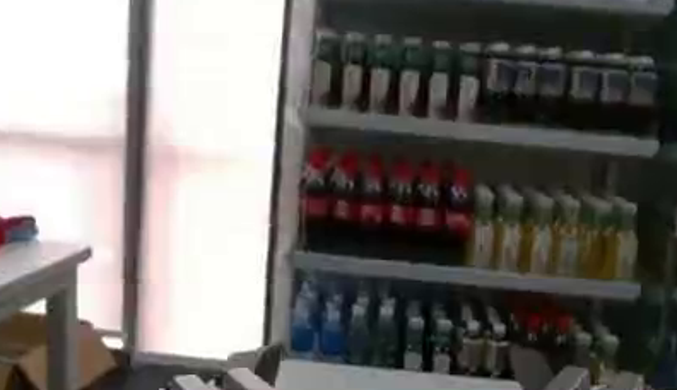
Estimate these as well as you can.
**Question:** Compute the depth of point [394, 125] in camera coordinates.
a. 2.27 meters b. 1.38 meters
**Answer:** b. 1.38 meters

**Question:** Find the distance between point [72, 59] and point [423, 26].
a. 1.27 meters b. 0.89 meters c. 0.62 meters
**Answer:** a. 1.27 meters

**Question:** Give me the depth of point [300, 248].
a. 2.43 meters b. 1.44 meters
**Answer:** b. 1.44 meters

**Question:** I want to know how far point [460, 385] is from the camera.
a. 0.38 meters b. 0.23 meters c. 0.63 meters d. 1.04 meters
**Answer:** c. 0.63 meters

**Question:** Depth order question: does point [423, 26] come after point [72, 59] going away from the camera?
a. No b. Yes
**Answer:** a. No

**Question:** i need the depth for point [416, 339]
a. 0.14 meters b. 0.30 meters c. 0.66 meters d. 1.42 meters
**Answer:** d. 1.42 meters

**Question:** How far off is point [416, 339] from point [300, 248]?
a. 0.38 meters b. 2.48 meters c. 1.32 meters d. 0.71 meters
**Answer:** a. 0.38 meters

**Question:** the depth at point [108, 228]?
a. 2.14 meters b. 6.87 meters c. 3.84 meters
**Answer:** a. 2.14 meters

